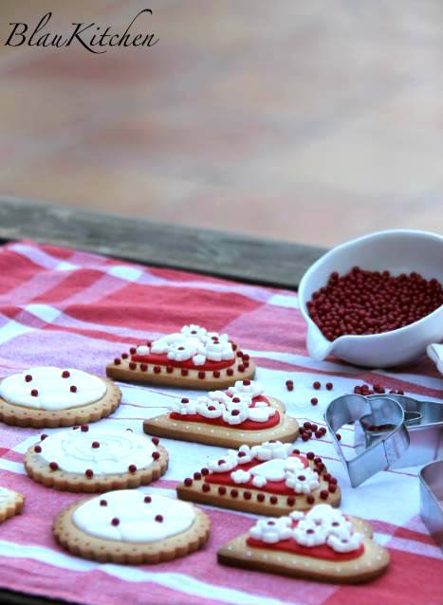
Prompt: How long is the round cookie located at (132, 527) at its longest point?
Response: 0.066m

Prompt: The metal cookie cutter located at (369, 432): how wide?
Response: 0.038m

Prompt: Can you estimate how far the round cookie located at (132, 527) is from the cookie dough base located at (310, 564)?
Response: 0.078m

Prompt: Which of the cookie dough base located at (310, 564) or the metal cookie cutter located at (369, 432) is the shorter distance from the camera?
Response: the cookie dough base

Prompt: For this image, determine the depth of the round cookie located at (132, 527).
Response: 0.701m

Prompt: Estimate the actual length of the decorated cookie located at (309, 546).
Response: 0.068m

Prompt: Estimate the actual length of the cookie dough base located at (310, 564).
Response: 0.071m

